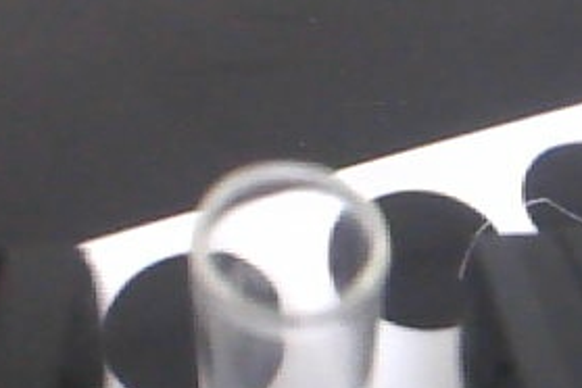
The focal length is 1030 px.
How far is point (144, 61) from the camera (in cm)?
30.0
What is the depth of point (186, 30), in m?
0.31
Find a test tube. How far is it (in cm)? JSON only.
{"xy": [291, 249], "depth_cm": 9.9}
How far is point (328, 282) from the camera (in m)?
0.10
